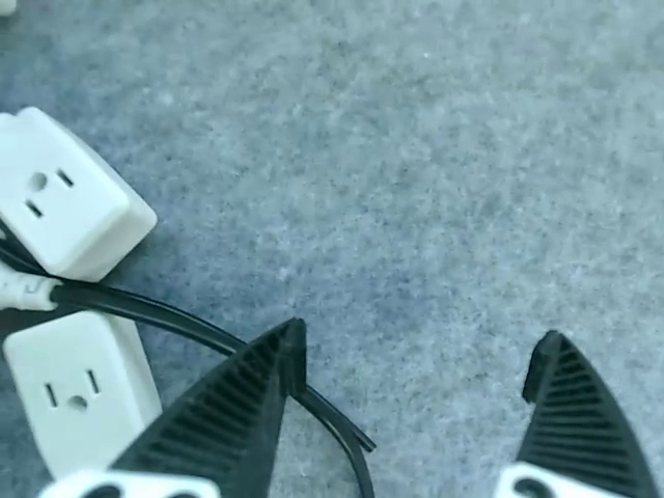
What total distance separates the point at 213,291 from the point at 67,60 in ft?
0.32

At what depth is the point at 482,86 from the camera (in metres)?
0.17

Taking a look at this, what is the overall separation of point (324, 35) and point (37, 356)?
0.14 metres

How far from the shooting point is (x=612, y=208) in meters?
0.17

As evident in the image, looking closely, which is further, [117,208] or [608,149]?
[608,149]

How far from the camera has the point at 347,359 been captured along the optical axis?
0.16 meters

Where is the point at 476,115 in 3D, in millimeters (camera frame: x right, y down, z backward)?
(48, -48, -170)

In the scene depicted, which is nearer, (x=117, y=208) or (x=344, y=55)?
(x=117, y=208)

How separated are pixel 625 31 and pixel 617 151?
48mm

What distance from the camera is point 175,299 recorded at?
159 millimetres

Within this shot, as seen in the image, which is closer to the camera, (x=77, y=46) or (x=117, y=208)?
(x=117, y=208)

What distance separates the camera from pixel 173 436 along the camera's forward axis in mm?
87

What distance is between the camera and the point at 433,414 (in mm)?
157

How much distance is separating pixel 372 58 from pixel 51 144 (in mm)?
108

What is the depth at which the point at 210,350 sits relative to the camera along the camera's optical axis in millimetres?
155

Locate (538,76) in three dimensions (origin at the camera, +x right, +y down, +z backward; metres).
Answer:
(0.071, -0.064, -0.173)

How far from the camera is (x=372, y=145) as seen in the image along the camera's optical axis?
0.17 meters

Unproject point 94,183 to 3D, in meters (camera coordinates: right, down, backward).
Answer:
(-0.073, -0.019, -0.138)

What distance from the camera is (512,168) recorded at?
0.552 feet

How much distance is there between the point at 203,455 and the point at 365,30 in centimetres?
14.8

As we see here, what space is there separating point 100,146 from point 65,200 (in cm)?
3.5
